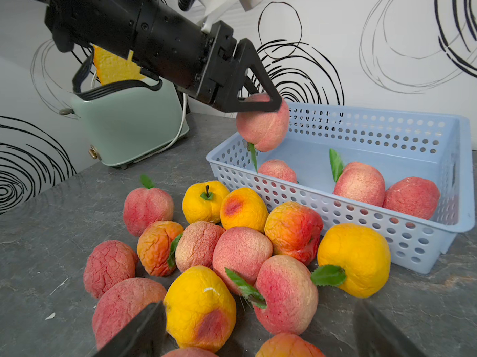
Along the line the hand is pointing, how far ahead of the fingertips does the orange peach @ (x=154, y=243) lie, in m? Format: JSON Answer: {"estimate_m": 0.16}
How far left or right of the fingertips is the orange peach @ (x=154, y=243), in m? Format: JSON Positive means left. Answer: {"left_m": 0.13}
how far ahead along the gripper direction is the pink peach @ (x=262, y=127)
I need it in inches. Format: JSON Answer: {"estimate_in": 8}
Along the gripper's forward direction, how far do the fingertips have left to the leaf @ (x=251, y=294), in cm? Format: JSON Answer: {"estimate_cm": 9}
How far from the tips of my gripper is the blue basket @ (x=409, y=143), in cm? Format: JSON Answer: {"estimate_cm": 43}
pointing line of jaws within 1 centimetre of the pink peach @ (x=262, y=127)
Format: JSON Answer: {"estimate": false}
